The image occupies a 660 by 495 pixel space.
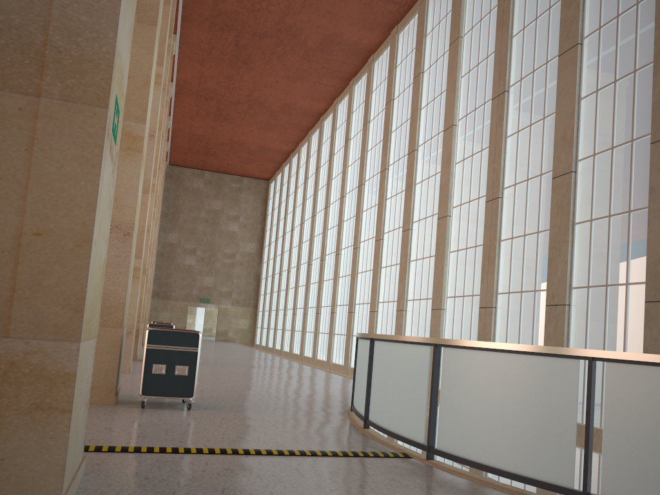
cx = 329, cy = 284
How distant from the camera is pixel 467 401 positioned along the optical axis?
7642 mm

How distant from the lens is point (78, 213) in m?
4.93

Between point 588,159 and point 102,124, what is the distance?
1301 centimetres

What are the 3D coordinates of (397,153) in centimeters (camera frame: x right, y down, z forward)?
(322, -625, 2704)

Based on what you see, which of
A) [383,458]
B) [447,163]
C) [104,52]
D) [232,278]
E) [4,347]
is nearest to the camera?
[4,347]

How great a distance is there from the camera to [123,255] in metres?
11.3

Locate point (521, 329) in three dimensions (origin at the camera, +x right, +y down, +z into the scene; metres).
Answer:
(5.54, 1.30, 16.55)

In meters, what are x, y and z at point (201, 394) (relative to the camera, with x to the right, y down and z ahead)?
(-3.08, 2.63, 13.65)

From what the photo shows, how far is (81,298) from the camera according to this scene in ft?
16.1

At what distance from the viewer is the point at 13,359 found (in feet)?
15.5

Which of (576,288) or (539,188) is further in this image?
(539,188)

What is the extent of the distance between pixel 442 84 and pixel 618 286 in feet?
42.8

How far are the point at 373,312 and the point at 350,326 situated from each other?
335 cm

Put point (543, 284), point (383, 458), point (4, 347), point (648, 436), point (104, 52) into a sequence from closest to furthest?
point (4, 347), point (104, 52), point (648, 436), point (383, 458), point (543, 284)

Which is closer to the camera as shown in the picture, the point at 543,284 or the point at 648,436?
the point at 648,436

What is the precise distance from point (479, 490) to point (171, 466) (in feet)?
12.0

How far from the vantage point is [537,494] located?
672cm

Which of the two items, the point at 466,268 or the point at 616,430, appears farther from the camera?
the point at 466,268

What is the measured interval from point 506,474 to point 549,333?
9.00 m

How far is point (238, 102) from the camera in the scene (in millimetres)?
40071

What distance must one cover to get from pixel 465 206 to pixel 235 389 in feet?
34.7

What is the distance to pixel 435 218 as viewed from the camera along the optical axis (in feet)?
74.0

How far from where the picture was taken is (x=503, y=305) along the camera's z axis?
1751 centimetres
